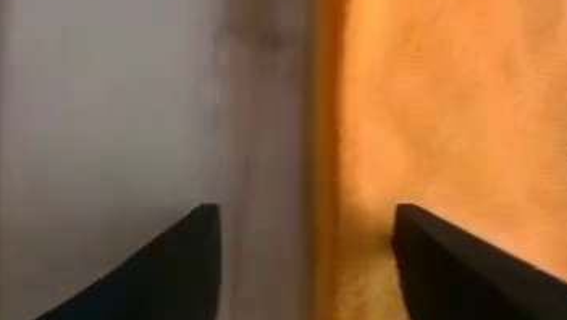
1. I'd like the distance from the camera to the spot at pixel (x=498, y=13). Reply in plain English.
Roughly 0.137 m.
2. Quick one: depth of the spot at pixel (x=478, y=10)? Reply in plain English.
Roughly 0.135 m.
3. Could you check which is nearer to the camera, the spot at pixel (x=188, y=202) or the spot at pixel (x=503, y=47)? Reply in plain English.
Should be the spot at pixel (x=188, y=202).
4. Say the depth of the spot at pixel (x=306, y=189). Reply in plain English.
Somewhere near 0.113 m.
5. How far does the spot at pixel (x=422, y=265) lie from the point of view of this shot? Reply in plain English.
Maybe 0.092 m.
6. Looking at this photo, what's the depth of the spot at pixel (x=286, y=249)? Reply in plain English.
Estimated at 0.110 m.
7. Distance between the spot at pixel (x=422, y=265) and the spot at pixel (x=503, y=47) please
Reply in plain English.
Just about 0.072 m.
